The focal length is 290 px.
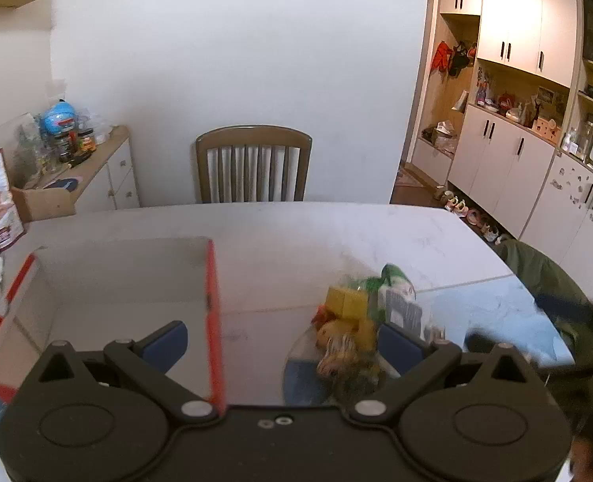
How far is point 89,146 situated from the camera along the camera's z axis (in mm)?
702

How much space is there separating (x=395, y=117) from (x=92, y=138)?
3.840 ft

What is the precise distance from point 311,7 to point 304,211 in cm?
89.4

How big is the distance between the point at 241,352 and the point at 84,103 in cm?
102.0

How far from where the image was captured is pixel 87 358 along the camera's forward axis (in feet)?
0.243

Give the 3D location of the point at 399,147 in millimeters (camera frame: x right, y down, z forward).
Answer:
(468, -430, 1243)

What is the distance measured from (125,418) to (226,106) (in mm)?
1223

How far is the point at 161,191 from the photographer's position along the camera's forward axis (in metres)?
1.210

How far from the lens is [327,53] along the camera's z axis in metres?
1.014

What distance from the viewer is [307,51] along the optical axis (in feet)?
3.301

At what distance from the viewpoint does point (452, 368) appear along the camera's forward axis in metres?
0.078

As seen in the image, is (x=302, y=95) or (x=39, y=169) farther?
(x=302, y=95)

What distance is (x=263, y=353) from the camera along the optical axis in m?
0.346

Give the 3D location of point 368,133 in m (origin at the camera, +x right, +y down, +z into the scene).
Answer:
(0.315, -0.471, 1.208)

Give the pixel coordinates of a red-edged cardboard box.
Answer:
(211, 302)

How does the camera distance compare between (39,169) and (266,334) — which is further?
(39,169)

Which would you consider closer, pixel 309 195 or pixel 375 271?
pixel 375 271

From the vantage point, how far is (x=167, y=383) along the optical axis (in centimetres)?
6.7
